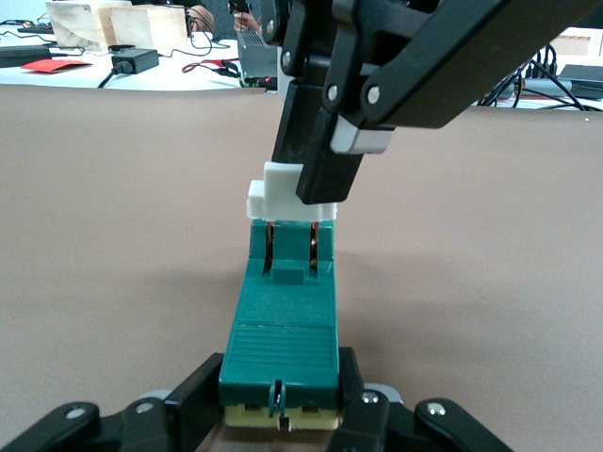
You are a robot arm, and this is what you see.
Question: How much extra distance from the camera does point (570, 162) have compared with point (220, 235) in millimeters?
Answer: 132

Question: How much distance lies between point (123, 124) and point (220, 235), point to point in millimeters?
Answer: 266

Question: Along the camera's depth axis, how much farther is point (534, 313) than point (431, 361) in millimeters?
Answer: 27

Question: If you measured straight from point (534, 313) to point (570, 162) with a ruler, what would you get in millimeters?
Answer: 263

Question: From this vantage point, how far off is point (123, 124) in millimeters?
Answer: 419

